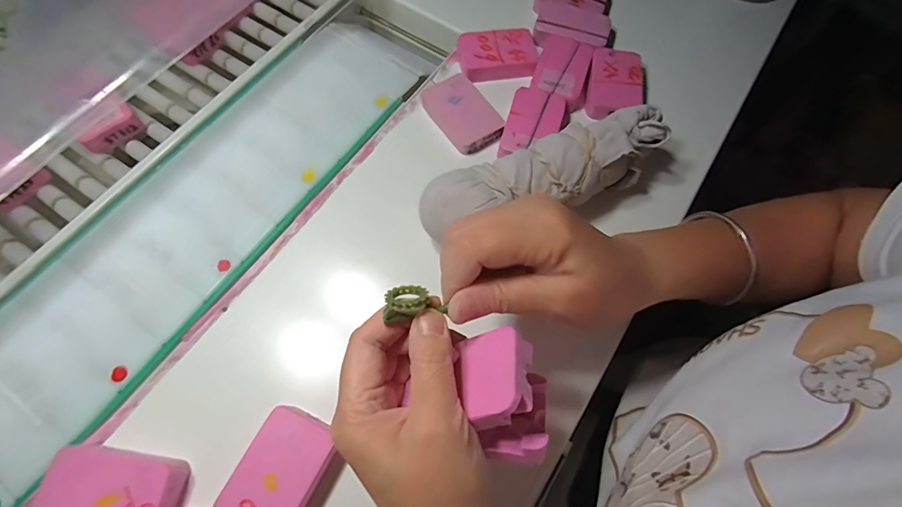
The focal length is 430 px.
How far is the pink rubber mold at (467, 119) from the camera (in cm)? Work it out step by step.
Edges: (436, 83), (487, 145)
Physical size ≈ 7.3 cm
Size in pixels = √((487 - 436)² + (145 - 83)²) = 80 px
Distance = focal length × physical size / size in pixels = 430 × 7.3 / 80 = 39.2 cm
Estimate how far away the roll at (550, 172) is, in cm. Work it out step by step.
Edges: (419, 219), (669, 128)
Physical size ≈ 20.2 cm
Size in pixels = √((669 - 419)² + (219 - 128)²) = 266 px
Distance = focal length × physical size / size in pixels = 430 × 20.2 / 266 = 32.7 cm
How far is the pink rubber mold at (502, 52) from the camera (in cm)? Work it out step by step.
Edges: (458, 60), (537, 51)
Physical size ≈ 7.6 cm
Size in pixels = √((537 - 458)² + (60 - 51)²) = 80 px
Distance = focal length × physical size / size in pixels = 430 × 7.6 / 80 = 40.9 cm
